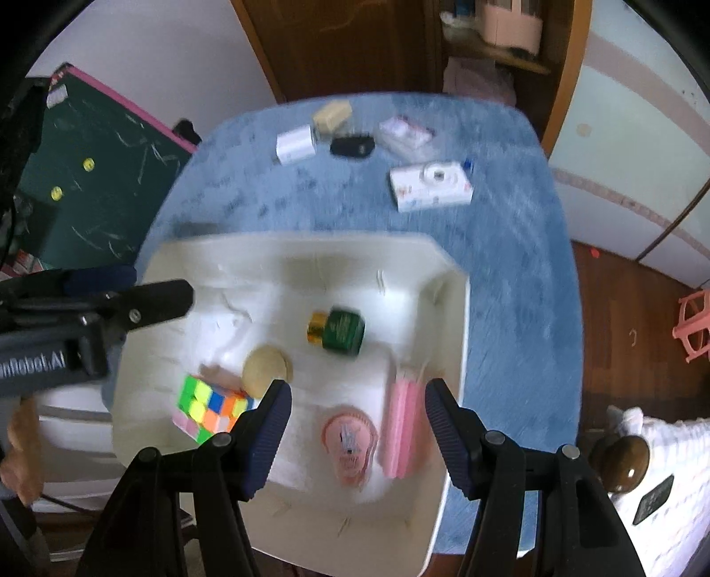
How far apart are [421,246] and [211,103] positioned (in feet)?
4.04

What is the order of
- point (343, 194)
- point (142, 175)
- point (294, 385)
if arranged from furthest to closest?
point (142, 175) > point (343, 194) > point (294, 385)

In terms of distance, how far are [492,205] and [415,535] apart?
0.34 m

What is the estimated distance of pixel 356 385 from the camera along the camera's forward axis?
24.2cm

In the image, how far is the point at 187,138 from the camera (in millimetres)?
517

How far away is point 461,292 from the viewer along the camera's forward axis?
174mm

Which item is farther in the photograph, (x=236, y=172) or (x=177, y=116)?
(x=177, y=116)

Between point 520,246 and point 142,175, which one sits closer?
point 520,246

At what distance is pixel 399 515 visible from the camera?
0.20 m

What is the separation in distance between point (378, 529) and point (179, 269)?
1.128 ft

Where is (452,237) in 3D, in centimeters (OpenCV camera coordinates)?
(10.0, -8.2, 27.3)

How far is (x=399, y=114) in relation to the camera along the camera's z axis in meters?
0.36

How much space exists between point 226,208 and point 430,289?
0.31 metres

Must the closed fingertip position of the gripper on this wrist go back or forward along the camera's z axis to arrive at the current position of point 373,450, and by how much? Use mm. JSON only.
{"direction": "forward", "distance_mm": 84}

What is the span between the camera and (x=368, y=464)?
0.678 feet

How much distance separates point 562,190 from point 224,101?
142.8 cm

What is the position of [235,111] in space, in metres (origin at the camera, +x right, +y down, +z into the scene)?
(-0.581, -0.953, 0.927)

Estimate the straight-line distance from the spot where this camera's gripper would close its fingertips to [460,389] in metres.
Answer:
0.06

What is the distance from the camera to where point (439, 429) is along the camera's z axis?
0.306 ft

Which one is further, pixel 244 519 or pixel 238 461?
pixel 244 519

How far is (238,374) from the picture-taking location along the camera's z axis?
26.5 centimetres

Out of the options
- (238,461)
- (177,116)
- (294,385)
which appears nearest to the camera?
(238,461)

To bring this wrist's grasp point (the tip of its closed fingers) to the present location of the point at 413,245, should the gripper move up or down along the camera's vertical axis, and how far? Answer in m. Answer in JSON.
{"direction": "up", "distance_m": 0.086}

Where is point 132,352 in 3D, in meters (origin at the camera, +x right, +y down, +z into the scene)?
(-0.240, 0.041, 0.215)

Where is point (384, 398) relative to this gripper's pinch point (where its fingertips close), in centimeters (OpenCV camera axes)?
(2.1, 3.8, 10.5)

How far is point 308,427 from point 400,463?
3.60 inches

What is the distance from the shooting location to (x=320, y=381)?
249 millimetres
